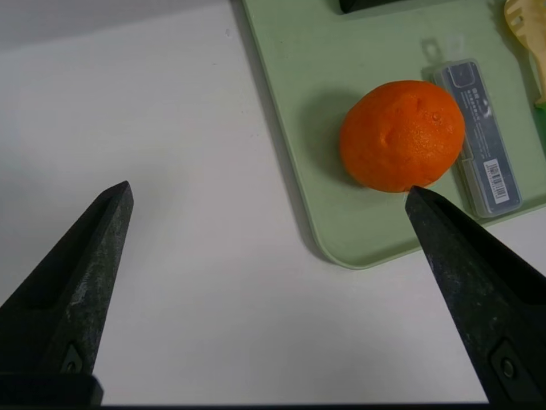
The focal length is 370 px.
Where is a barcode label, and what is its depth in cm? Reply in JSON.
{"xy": [498, 188], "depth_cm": 28.4}
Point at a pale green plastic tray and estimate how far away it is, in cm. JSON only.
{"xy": [333, 53], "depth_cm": 28.8}
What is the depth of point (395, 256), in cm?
27.7
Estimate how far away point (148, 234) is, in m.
0.261
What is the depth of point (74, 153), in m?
0.257
